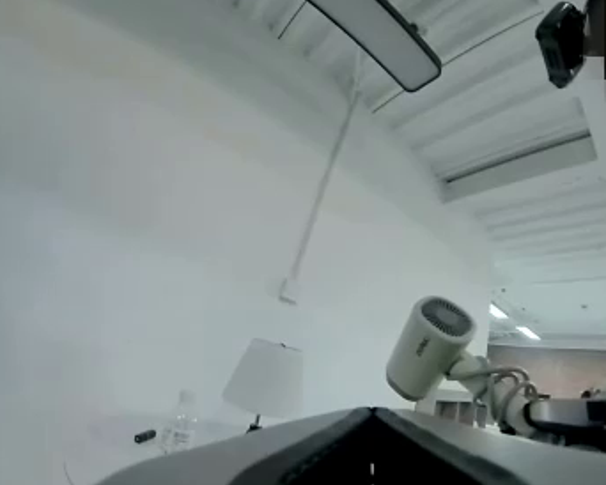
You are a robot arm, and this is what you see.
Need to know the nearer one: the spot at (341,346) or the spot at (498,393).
The closer one is the spot at (498,393).
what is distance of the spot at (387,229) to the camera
Estimated at 148 centimetres.
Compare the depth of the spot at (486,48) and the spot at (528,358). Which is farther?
My answer is the spot at (528,358).
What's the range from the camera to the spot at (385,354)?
That's 130 centimetres.
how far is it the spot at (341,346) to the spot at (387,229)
Close to 71 centimetres.
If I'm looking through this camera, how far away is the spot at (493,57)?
I'd say 99 centimetres.
